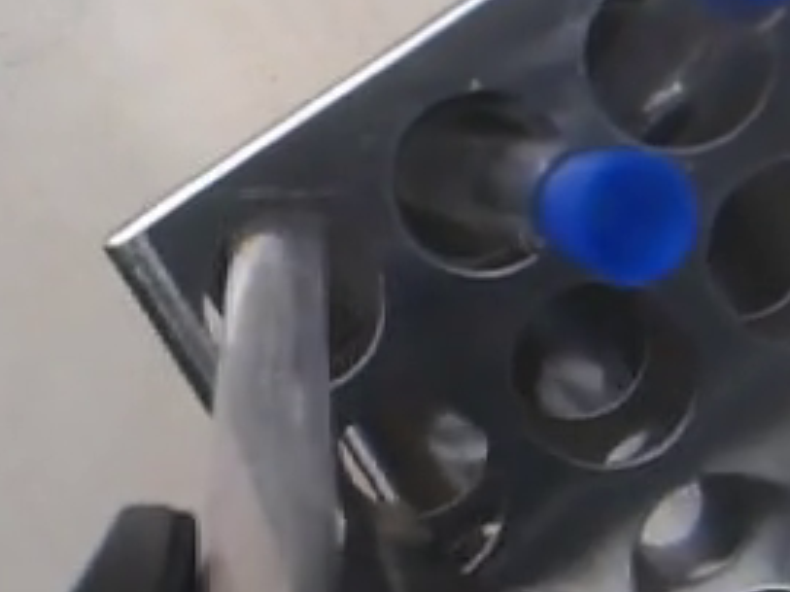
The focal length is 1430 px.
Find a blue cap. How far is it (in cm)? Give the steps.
Pixel: (616, 211)
Edges: (534, 217), (698, 217)
Size in pixels = 698 - 534 = 164 px
Actual size ≈ 1.5 cm
Depth = focal length * actual size / size in pixels = 1430 * 1.5 / 164 = 13.1 cm
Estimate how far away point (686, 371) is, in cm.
16.4
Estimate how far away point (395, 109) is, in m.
0.165
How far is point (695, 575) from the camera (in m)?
0.167
